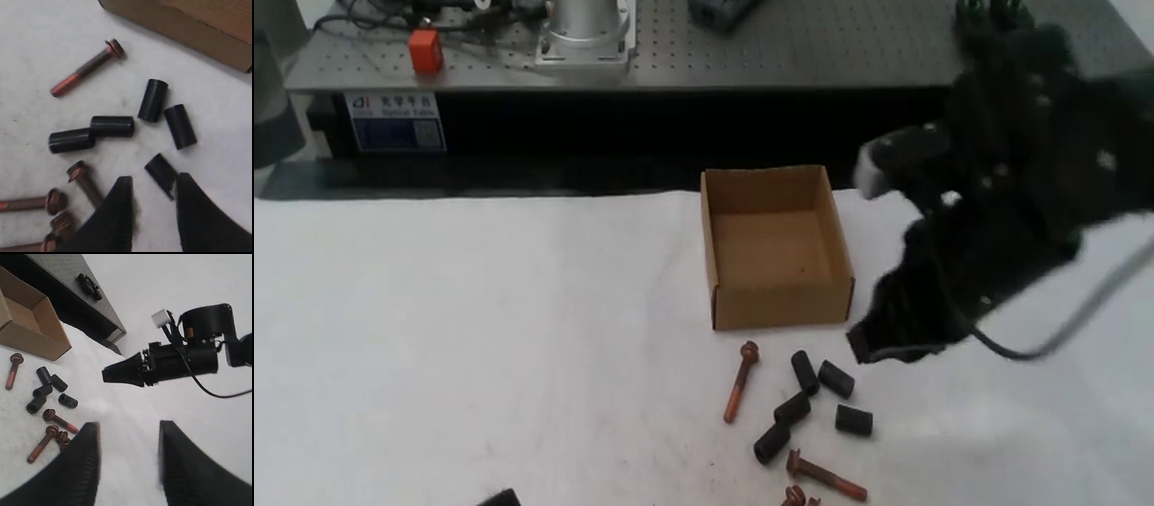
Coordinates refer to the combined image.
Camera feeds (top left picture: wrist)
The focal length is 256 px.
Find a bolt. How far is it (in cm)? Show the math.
Position in the image: (86, 67)
Edges: (51, 89), (120, 45)
Size in the image = √((120 - 51)² + (89 - 45)²) = 82 px
Real size ≈ 6.8 cm
Distance from the camera = focal length · real size / size in the image = 256 · 6.8 / 82 = 21.2 cm
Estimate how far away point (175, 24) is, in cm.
19.4
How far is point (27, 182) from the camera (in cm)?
21.0
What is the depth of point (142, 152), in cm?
20.5
